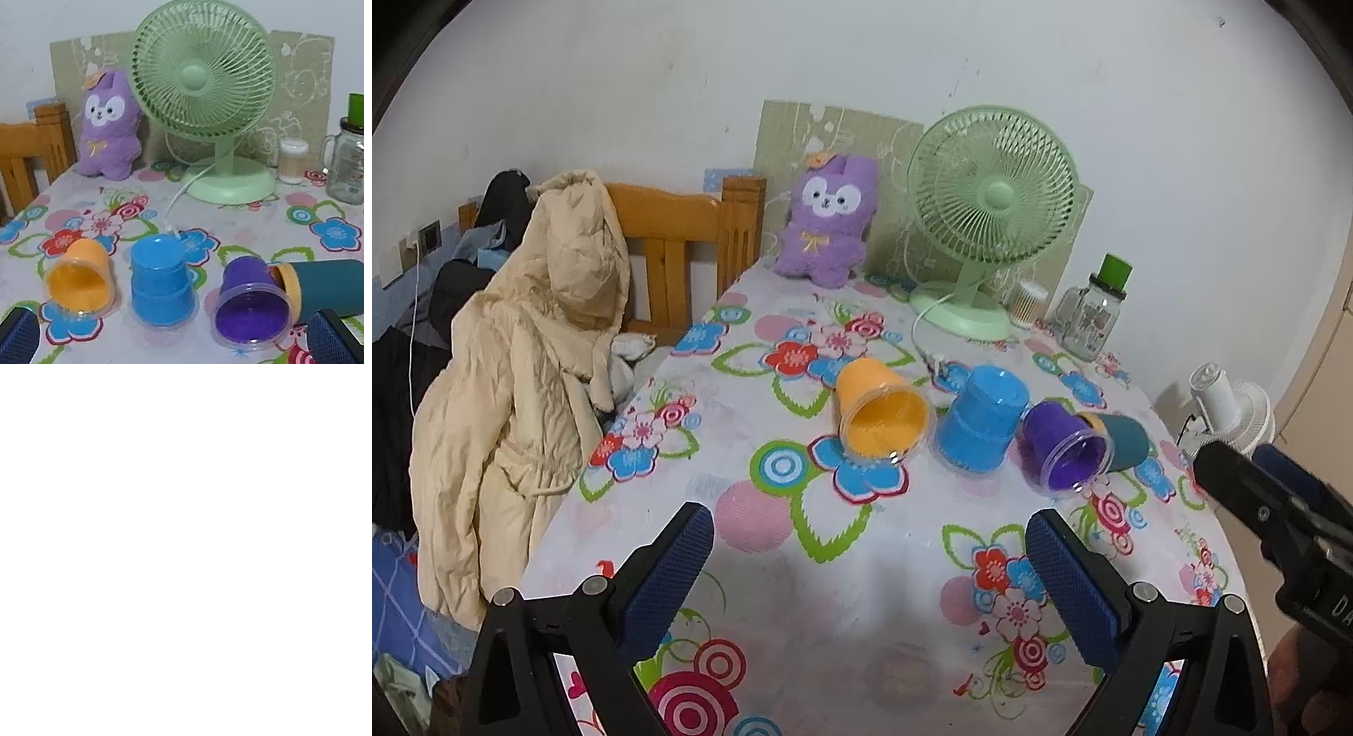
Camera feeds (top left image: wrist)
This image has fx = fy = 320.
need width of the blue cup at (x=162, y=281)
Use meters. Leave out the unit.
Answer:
0.062
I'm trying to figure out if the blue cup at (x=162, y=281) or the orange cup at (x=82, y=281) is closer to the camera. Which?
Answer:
blue cup
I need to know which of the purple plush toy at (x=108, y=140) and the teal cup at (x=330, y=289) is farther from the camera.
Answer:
purple plush toy
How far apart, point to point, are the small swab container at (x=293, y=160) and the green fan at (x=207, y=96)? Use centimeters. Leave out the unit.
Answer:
23.6
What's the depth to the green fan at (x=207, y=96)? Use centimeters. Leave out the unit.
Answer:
40.8
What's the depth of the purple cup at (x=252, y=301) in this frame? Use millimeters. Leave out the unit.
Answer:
332
